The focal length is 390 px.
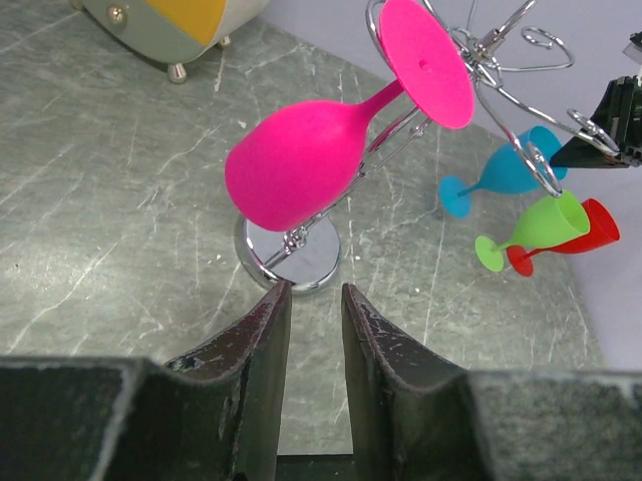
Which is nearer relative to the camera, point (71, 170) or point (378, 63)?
point (71, 170)

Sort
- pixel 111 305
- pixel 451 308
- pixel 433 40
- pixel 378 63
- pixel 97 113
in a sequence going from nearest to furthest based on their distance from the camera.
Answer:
pixel 433 40
pixel 111 305
pixel 97 113
pixel 451 308
pixel 378 63

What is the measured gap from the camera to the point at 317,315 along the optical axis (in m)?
0.498

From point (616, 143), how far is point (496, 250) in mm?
308

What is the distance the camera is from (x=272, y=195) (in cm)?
27.6

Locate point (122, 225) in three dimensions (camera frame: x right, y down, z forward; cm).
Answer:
(-21.5, -1.9, 42.6)

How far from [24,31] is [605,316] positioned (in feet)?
3.639

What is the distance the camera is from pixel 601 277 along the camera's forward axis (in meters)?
0.854

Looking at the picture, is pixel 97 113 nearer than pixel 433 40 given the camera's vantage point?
No

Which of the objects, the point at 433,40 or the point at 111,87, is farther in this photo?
the point at 111,87

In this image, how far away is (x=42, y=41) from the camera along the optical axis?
0.476m

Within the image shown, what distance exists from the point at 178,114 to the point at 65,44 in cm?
15.5

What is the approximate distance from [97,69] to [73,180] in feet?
0.569

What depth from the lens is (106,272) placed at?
0.398 m

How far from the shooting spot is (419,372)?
0.072m

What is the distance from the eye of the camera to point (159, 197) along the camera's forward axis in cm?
46.2

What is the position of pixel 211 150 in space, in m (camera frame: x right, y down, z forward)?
(-0.147, -0.125, 0.529)

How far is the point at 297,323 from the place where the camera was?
47.9 centimetres

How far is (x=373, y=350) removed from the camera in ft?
0.281

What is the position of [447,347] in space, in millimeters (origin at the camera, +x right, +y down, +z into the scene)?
(191, 155, 583)

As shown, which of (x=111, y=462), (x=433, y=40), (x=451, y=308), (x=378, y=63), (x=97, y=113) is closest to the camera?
(x=111, y=462)

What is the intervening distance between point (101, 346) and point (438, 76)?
0.364 metres

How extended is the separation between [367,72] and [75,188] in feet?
2.005
